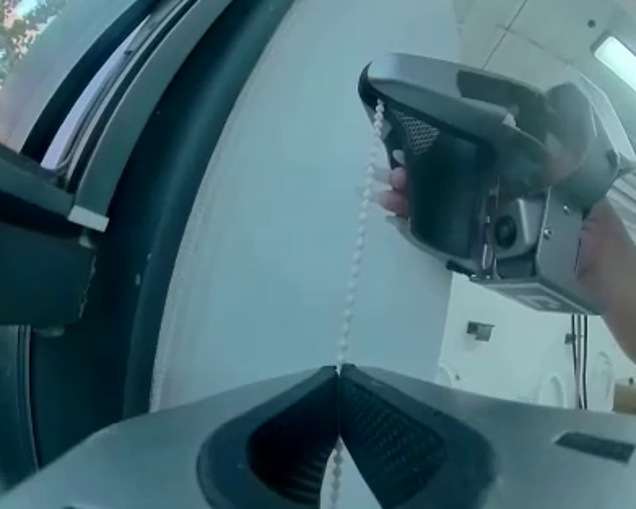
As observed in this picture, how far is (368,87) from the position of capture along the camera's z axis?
110 millimetres

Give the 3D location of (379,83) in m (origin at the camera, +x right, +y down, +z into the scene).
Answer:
(0.030, -0.085, 0.104)

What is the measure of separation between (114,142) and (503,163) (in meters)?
0.24

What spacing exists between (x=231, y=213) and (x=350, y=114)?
0.14 m

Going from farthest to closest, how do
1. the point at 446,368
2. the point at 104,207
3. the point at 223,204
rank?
the point at 446,368
the point at 223,204
the point at 104,207

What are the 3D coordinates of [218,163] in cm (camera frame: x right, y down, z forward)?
(-9.1, -8.3, 20.8)

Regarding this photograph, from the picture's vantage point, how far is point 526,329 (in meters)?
1.51

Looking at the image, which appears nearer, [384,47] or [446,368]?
[384,47]

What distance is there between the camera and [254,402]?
7.5cm

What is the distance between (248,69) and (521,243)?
11.07 inches

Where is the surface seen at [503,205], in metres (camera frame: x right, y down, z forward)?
(0.099, -0.026, 0.111)

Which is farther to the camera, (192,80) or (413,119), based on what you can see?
(192,80)

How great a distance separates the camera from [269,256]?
0.630ft

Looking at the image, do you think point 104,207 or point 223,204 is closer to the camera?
point 104,207

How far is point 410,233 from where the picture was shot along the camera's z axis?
0.491 ft

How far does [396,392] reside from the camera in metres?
0.08

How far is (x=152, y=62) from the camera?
0.454ft

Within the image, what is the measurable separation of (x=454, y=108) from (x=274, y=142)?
15.7 centimetres

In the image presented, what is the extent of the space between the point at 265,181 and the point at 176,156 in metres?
0.08

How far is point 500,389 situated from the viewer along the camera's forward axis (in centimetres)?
141.8

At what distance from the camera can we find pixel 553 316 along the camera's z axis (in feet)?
4.96

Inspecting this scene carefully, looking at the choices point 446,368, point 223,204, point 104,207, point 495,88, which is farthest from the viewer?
point 446,368

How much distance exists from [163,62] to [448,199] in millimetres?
235
